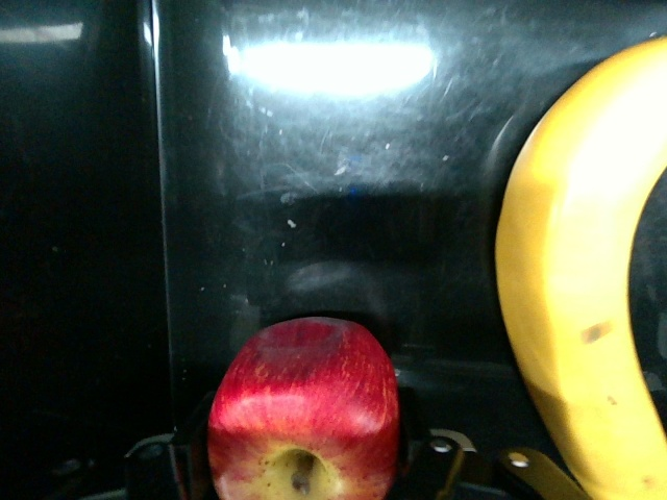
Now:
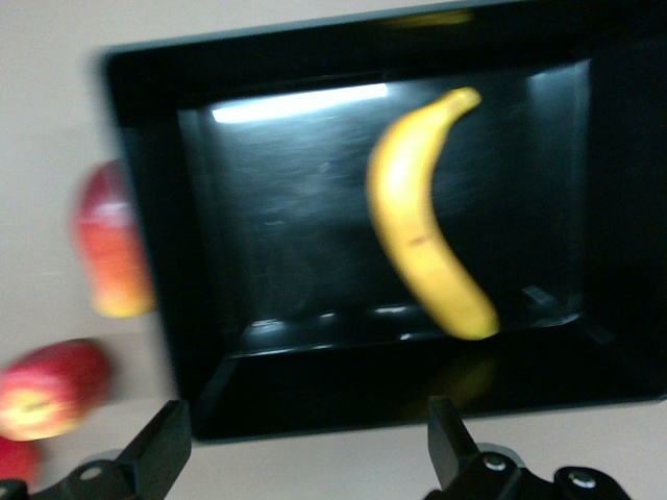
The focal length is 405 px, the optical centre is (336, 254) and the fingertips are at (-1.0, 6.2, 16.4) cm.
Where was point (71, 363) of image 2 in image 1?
out of view
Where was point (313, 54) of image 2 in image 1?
out of view
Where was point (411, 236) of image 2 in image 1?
[591, 321]
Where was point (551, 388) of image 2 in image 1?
out of view
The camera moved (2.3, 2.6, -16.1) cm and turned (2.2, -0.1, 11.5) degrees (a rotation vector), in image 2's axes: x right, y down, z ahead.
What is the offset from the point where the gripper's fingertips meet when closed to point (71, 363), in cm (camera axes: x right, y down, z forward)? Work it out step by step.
Same point in image 1: out of view, so can't triangulate
Estimated depth ≈ 31.0 cm
Right of the camera ≈ -20.6 cm
Down from the camera ≈ 8.4 cm
From the fingertips = (right, down, depth) - fingertips = (-20.6, 8.4, 31.0) - (-1.0, 6.2, 16.4) = (-19.6, 2.2, 14.6) cm
Between the fingers? no
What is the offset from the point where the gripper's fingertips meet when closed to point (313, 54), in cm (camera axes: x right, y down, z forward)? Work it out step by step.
Same point in image 1: out of view, so can't triangulate
Estimated depth ≈ 24.9 cm
Right of the camera = (x - centre x) * depth / focal length = (313 - 336) * 24.9 / 405 = -1.4 cm
Down from the camera = (y - centre y) * depth / focal length = (54 - 254) * 24.9 / 405 = -12.3 cm
From the fingertips = (right, down, depth) - fingertips = (-1.4, -12.3, 24.9) - (-1.0, 6.2, 16.4) = (-0.4, -18.5, 8.5) cm
Between the fingers? no
